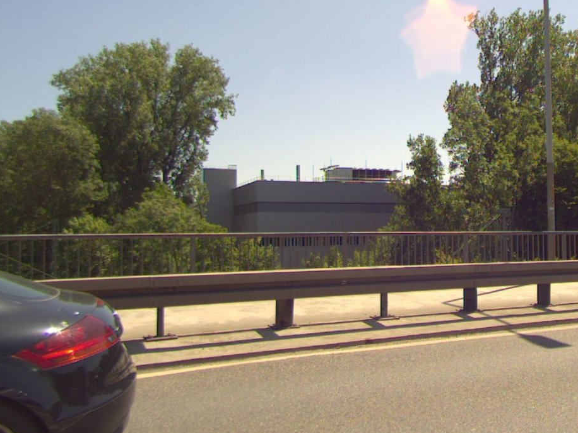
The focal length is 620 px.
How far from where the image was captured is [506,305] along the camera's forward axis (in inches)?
330

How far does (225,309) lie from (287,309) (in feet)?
2.60

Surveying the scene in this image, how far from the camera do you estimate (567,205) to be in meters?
43.1

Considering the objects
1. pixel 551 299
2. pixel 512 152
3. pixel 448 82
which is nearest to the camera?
pixel 551 299

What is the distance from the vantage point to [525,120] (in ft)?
143

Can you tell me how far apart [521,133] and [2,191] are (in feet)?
216

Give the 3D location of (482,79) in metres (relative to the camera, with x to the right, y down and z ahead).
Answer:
(22.52, -15.47, 69.67)

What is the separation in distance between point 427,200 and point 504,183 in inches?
233

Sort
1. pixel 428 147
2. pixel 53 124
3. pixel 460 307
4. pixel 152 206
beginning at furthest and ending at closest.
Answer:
pixel 53 124 → pixel 152 206 → pixel 428 147 → pixel 460 307

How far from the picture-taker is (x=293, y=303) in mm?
8837

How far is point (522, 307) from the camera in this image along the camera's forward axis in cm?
819

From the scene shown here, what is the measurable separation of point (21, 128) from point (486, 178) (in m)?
61.8

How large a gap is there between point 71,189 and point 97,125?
37.2 ft

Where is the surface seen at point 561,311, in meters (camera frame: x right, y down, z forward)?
(3.68, 1.26, 7.95)

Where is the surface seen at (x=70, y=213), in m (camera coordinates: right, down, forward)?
(-24.33, -0.32, 78.03)

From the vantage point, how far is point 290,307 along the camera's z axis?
337 inches

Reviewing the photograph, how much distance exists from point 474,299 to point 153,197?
1981 inches

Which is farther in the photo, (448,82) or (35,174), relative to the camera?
(35,174)

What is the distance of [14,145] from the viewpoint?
85.2 meters

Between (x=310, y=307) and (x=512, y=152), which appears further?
(x=512, y=152)

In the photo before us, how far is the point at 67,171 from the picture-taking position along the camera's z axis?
270 ft

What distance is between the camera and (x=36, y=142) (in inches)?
3154

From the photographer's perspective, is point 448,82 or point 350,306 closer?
point 350,306
